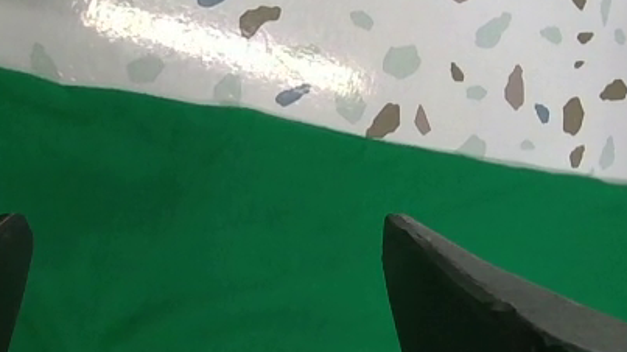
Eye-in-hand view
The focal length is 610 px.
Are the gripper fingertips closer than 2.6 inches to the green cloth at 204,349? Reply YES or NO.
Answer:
NO
